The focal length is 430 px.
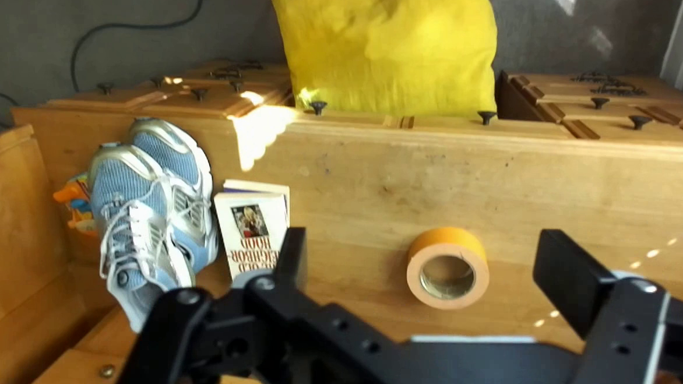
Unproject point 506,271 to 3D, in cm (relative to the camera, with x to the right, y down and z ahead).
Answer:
(25.5, 12.4, 66.4)

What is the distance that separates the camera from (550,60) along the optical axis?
122.5 centimetres

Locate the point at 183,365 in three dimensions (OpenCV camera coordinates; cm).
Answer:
(-3.2, 3.5, 8.5)

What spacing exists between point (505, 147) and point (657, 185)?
0.203 m

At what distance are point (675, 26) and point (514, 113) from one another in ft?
1.801

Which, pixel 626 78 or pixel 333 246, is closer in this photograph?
pixel 333 246

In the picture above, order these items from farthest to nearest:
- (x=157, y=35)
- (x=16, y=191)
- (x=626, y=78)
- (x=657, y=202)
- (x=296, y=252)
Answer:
(x=157, y=35) > (x=626, y=78) > (x=16, y=191) > (x=657, y=202) > (x=296, y=252)

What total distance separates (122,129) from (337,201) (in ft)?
1.176

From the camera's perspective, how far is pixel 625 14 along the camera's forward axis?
1.149m

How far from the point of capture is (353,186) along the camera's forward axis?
64.9cm

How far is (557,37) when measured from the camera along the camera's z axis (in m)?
1.197

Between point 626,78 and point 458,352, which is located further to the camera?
point 626,78

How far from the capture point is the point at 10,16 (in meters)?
1.430

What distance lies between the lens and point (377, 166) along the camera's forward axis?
629mm

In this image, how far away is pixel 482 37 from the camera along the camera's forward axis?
75.7 centimetres

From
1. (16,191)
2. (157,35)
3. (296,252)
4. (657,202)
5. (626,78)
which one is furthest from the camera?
(157,35)

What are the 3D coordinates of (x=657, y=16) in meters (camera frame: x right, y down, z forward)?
(0.834, -0.463, 1.142)

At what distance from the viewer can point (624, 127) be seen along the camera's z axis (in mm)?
647

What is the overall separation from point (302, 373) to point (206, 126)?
0.604 metres

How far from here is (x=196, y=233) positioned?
65.2 cm

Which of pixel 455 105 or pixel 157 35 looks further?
pixel 157 35

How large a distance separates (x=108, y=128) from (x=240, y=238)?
0.900 ft

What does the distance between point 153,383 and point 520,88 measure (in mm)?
1085
